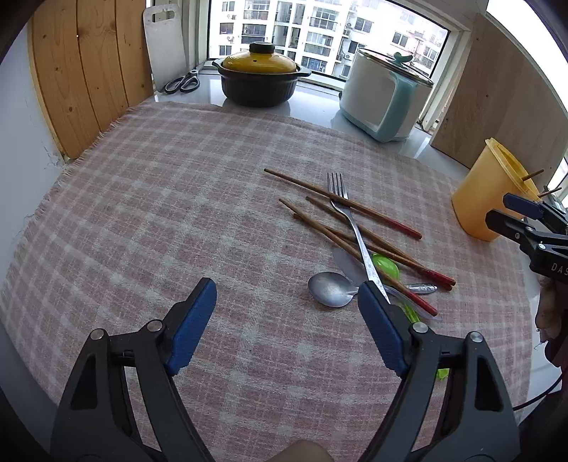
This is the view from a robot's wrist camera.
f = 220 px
Depth-wise, of the spot at (153,106) and the spot at (449,265), the nearer is the spot at (449,265).
The spot at (460,174) and the spot at (198,307) differ in depth, and the closer of them is the spot at (198,307).
The spot at (454,154) is farther from the camera than the spot at (387,188) by 12.1 cm.
Looking through the camera, the spot at (221,199) is about 23.9 cm away.
A string stretched from the spot at (221,199) to the spot at (449,265) would measure 30.8 cm.
A straight line from the spot at (460,174) to the spot at (153,106) would be 70.7 cm long.
